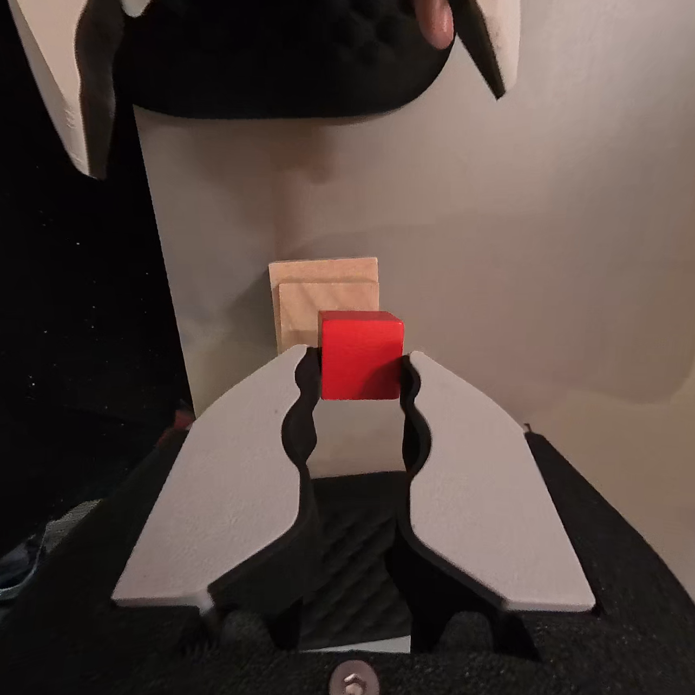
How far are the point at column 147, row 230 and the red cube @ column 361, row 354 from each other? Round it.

17 centimetres

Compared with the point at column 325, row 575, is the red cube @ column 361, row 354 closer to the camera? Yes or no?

Yes

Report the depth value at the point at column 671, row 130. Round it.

26 centimetres

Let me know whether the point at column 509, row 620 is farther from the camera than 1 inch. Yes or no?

Yes

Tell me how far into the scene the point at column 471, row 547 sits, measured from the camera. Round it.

7 centimetres

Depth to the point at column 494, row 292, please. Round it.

27 centimetres

